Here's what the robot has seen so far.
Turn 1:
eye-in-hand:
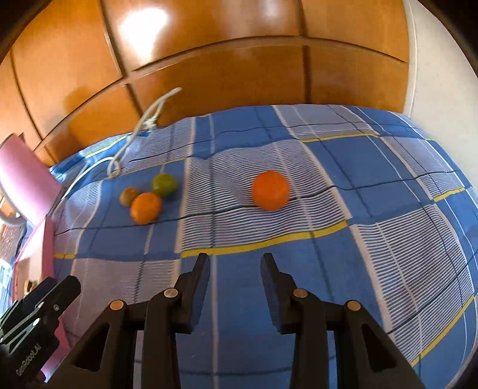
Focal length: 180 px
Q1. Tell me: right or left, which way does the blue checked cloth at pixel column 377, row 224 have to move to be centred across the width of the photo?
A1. Left

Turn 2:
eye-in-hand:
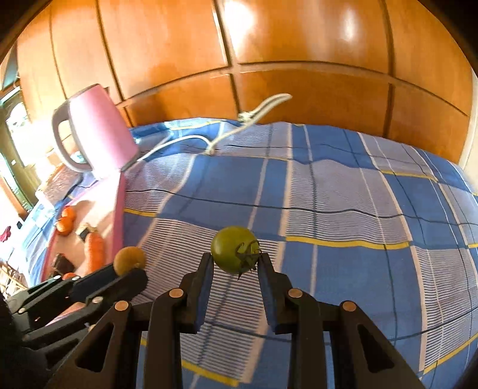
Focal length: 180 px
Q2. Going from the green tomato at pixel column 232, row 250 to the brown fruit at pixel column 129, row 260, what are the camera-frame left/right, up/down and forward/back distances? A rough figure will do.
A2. Left 3 in, down 1 in and forward 0 in

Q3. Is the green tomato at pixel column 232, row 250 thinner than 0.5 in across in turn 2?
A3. Nope

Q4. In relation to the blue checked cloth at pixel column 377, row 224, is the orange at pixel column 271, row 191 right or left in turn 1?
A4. Left

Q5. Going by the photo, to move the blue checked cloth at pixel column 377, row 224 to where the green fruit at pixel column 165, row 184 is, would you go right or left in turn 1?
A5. Left

